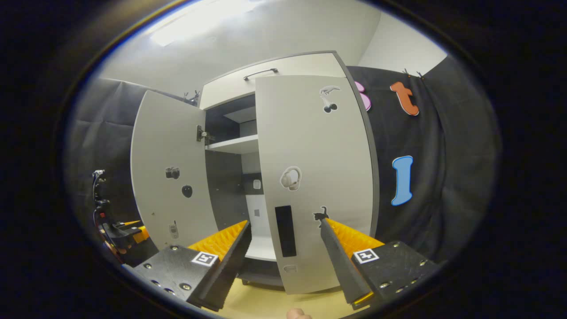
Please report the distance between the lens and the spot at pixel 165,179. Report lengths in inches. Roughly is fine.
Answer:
approximately 10 in
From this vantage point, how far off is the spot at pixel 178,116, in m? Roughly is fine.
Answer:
approximately 0.31 m
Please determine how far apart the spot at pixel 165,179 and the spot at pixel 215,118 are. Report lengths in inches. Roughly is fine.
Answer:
approximately 14 in
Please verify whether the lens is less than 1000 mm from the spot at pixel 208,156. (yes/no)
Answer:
yes
